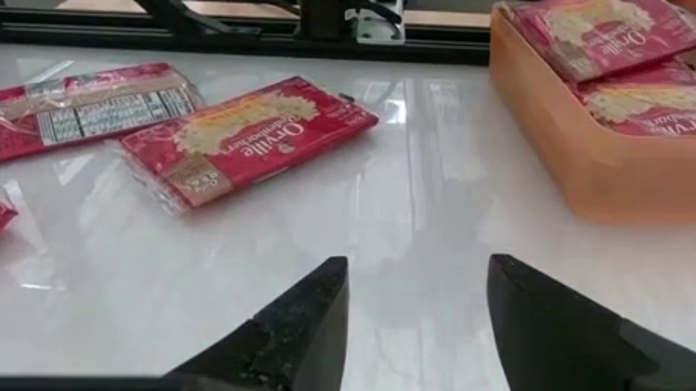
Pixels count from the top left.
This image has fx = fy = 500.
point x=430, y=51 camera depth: 49.2 centimeters
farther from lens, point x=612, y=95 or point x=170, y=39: point x=170, y=39
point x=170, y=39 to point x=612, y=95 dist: 41.2 centimeters
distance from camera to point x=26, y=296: 25.5 centimeters
